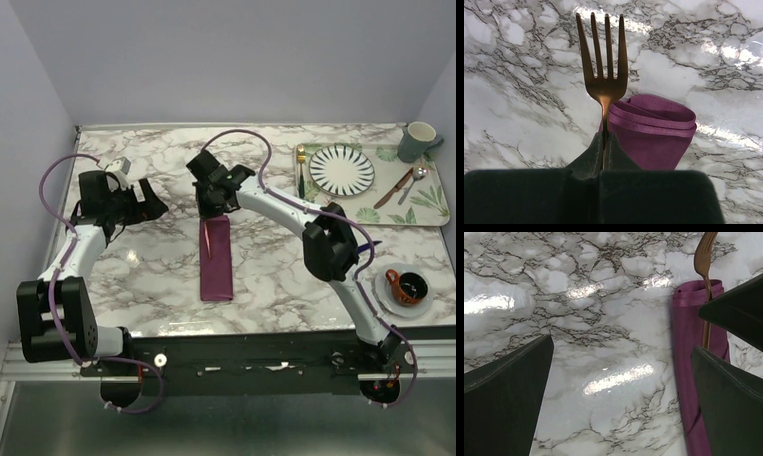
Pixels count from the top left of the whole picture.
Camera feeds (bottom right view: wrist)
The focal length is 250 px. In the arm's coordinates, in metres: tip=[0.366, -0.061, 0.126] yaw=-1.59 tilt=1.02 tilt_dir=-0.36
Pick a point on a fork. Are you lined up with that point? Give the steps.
Fork: at (710, 245)
Going straight down, the gripper lands at: (571, 346)
Error right in the image ≈ 0.104 m
Error up in the image ≈ 0.090 m
Image right, in the arm's axes = (cos(yaw), sin(yaw)) = (cos(-1.59), sin(-1.59)) = (-0.019, -1.000)
Image up, in the arm's axes = (-sin(yaw), cos(yaw)) = (1.000, -0.019)
Move = error right × image right + error up × image up = 0.104 × (-0.019, -1.000) + 0.090 × (1.000, -0.019) = (0.088, -0.106) m
Goal = tip + move = (0.366, -0.061) + (0.088, -0.106) = (0.454, -0.167) m
Distance to move = √(0.088² + (-0.106)²) = 0.138 m
Lined up (within 0.02 m)? 0.138 ≥ 0.02, so no
